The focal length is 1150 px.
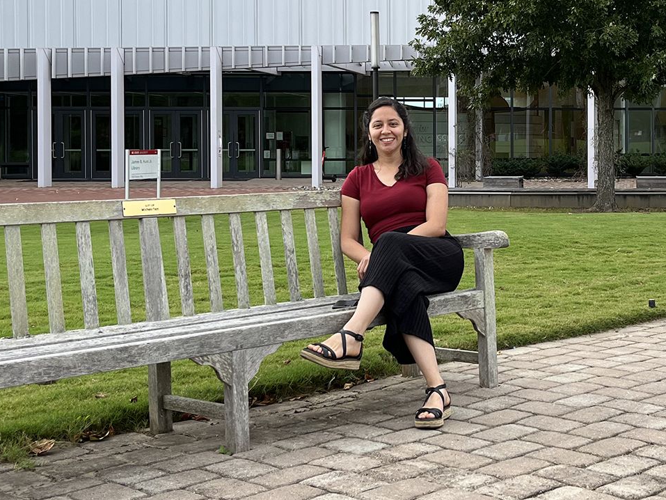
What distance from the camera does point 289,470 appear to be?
4154mm

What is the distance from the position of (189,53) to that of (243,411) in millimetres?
34798

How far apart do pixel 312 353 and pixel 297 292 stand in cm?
80

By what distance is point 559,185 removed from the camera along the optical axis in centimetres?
3470

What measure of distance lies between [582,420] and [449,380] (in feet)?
3.43

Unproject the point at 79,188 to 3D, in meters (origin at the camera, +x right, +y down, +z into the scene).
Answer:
(-7.83, -1.90, 35.29)

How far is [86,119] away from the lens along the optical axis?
139 feet

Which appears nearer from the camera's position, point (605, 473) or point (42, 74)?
point (605, 473)

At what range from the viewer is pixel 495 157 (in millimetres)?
42910

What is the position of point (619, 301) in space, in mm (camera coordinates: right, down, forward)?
(2095, 374, 8538)

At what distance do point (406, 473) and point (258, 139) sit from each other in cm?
3942

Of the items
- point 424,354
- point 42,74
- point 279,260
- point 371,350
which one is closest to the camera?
point 424,354

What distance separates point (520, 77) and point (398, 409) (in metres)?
18.4

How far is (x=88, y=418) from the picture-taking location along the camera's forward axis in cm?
481

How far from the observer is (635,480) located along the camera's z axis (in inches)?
158

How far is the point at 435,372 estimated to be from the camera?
16.4 feet

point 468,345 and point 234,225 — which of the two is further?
point 468,345

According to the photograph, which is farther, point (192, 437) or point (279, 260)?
point (279, 260)

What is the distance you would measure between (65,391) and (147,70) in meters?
33.8

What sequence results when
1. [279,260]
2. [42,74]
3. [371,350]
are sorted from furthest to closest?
[42,74], [279,260], [371,350]

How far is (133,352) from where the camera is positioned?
408 cm

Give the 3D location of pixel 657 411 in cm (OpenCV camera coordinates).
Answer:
(141, 70, 510)

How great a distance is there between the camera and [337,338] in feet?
15.7
